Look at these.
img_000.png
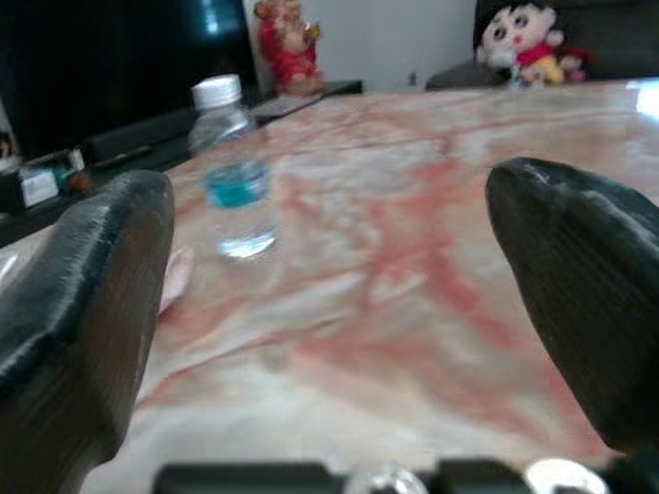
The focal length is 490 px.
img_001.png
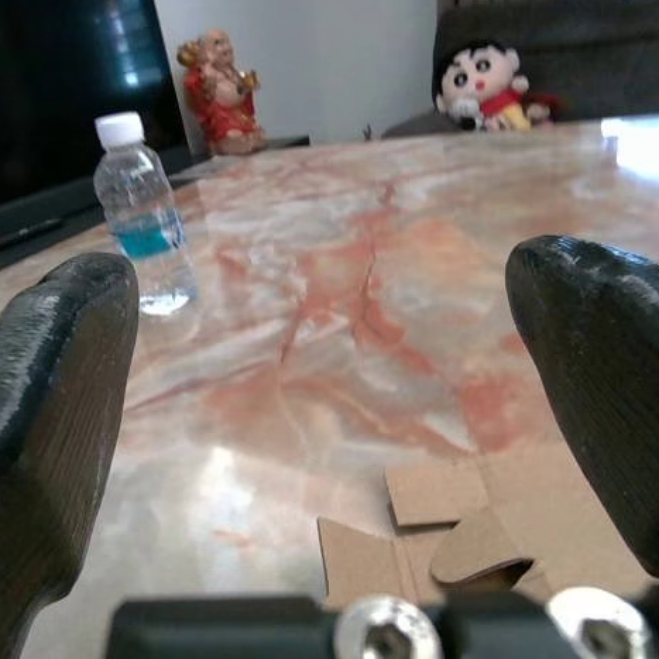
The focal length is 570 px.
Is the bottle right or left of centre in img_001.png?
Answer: left
